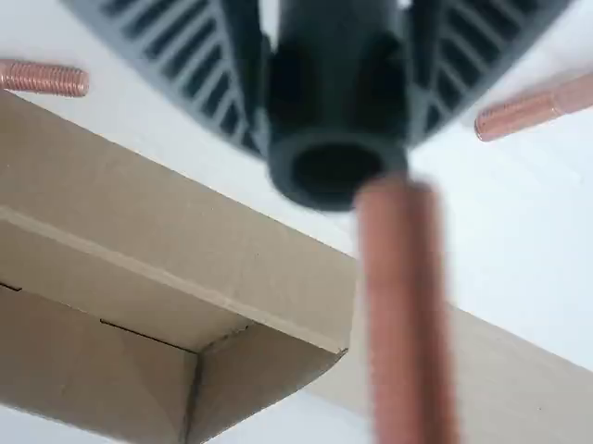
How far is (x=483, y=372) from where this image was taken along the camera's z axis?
278mm

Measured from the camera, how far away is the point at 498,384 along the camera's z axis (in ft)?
0.91

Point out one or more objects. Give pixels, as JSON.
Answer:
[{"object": "black sleeve", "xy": [334, 110]}]

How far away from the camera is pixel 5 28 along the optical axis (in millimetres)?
239

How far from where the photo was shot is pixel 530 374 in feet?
0.90

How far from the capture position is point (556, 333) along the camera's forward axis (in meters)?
0.30
